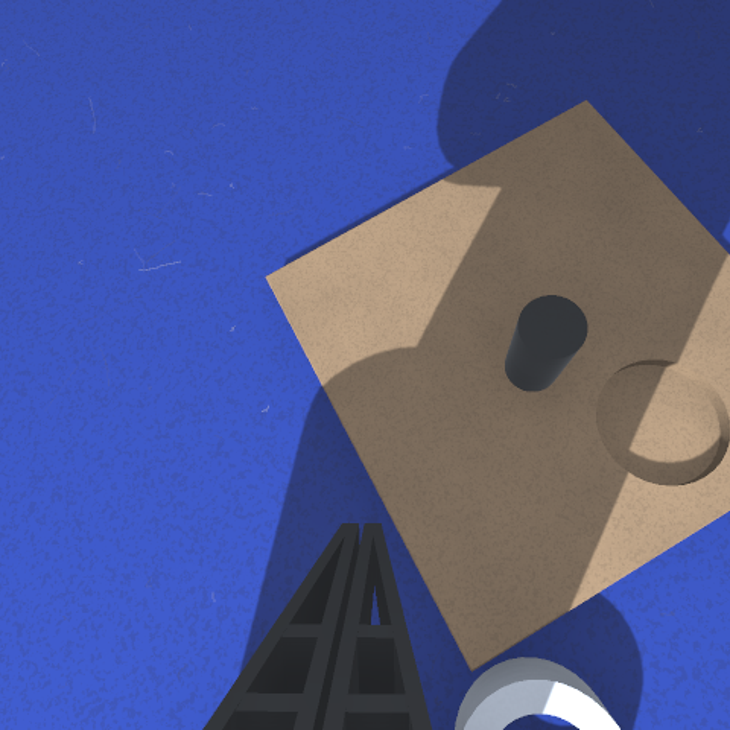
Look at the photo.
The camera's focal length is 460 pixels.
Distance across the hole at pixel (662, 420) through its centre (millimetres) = 41
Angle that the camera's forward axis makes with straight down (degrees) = 20
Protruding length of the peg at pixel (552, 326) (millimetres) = 38
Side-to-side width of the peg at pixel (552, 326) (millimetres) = 18
